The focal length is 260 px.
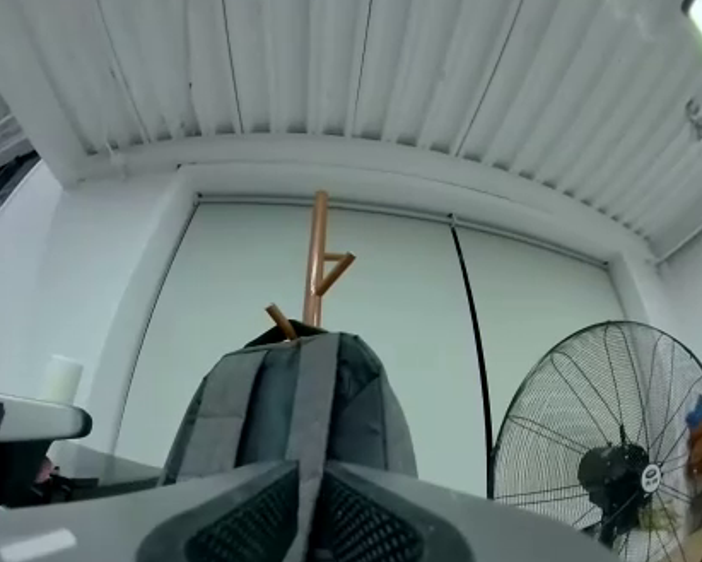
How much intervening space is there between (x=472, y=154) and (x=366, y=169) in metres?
0.779

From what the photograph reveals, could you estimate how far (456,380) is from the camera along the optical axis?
3.746 ft

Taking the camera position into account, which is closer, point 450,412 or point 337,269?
point 337,269

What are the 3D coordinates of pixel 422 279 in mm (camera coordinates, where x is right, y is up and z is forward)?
(400, 15, 1454)

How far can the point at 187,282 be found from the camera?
1.221 metres

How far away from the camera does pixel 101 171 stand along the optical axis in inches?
55.84

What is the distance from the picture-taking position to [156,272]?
3.831 ft

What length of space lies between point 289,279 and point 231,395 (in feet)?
3.518

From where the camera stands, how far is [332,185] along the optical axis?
1.642 metres

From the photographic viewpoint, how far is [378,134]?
1.672 meters

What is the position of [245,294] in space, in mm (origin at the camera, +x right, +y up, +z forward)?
(-528, -56, 1227)

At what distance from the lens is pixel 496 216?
1.778 metres

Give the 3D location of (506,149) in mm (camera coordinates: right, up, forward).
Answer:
(1086, 948, 1678)

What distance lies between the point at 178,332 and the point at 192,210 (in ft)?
2.910

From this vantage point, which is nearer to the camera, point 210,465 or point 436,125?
point 210,465

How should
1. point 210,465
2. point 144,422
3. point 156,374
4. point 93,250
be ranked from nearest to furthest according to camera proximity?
point 210,465, point 144,422, point 156,374, point 93,250

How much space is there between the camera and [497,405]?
1.097 m

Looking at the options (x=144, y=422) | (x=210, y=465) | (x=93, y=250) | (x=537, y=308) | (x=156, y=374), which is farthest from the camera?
(x=537, y=308)

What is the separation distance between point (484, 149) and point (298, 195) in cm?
130.7

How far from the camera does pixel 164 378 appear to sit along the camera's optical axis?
916mm

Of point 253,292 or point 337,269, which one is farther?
point 253,292

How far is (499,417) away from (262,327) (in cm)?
122.7

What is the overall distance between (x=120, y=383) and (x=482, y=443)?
1.702 m
